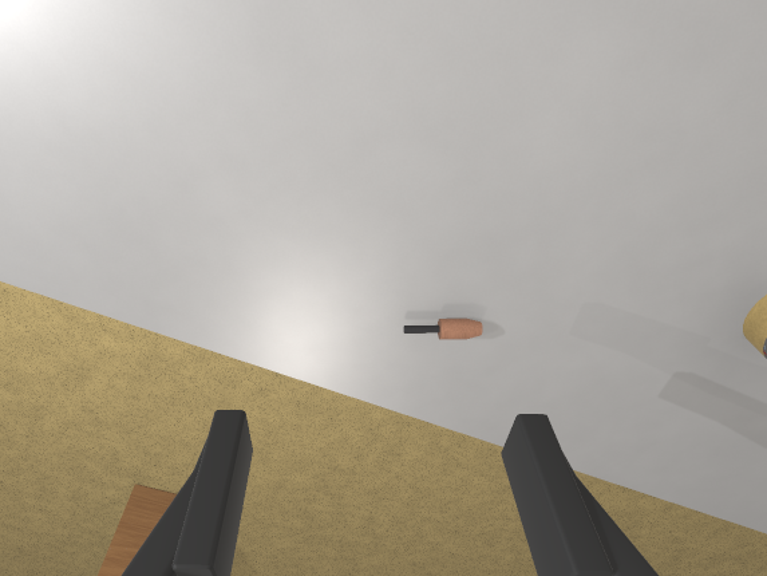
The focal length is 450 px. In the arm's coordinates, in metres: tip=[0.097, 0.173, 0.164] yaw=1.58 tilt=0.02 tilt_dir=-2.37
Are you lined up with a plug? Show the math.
Plug: at (449, 328)
Where the gripper would land: (367, 226)
Offset right in the picture ~ 0.042 m
Offset up in the picture ~ -0.050 m
Picture right, in the arm's axes = (cos(yaw), sin(yaw)) = (cos(1.58), sin(1.58)) = (-0.009, 1.000)
Picture up, in the arm's axes = (-sin(yaw), cos(yaw)) = (-1.000, -0.009)
Move = offset right * picture right + offset up * picture up = 0.042 * (-0.009, 1.000) + (-0.050) * (-1.000, -0.009) = (0.050, 0.042) m
New position = tip + move = (0.097, 0.173) + (0.050, 0.042) = (0.147, 0.215) m
Length of the move = sqrt(0.050**2 + 0.042**2) = 0.065 m
Lined up (within 0.02 m)? 0.065 >= 0.02, so no
